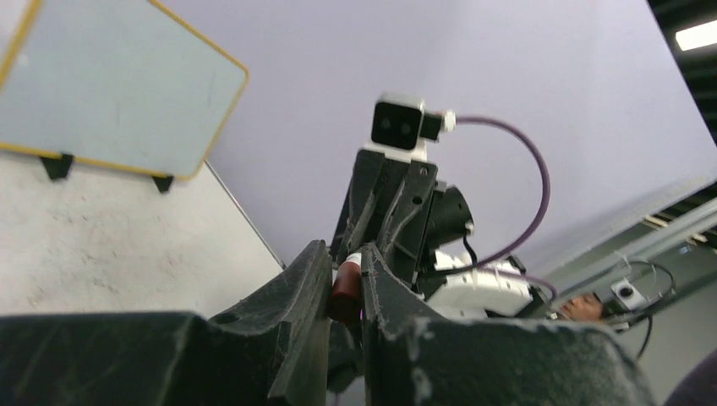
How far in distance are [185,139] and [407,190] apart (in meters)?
0.42

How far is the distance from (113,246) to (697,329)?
2.50 metres

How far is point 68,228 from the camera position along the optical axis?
0.40 metres

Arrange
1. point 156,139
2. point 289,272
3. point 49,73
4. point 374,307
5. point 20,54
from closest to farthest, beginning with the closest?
point 374,307, point 289,272, point 20,54, point 49,73, point 156,139

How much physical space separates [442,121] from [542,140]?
1.833 feet

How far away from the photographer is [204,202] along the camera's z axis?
2.149 feet

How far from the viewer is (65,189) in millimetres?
422

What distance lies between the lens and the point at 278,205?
0.82m

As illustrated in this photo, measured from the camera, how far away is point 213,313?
1.704 feet

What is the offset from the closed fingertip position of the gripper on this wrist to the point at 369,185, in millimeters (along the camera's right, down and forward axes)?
(14, -33, 126)

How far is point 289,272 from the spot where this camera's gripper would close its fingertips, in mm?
42

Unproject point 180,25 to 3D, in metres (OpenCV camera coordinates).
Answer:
(-0.221, -0.228, 0.454)

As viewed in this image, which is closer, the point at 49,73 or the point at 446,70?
the point at 49,73

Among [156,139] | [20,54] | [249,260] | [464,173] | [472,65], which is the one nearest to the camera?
[20,54]

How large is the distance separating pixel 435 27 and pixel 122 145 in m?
0.60

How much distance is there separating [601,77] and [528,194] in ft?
0.91

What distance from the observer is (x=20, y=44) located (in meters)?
0.33

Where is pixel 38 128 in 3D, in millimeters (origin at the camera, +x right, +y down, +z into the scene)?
(-335, -84, 381)

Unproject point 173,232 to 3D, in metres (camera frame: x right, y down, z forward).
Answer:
(-0.272, 0.037, 0.542)

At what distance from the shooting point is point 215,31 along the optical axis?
2.493 ft

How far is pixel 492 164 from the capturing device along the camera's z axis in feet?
2.65

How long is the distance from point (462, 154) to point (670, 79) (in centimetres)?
44.5

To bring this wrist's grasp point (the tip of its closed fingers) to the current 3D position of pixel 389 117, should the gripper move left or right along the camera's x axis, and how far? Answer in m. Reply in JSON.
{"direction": "right", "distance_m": 0.033}

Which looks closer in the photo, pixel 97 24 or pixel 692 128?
pixel 97 24

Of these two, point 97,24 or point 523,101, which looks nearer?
point 97,24

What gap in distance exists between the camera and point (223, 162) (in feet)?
2.67

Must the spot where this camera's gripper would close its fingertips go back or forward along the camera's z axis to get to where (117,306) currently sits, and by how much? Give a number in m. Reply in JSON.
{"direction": "forward", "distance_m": 0.247}
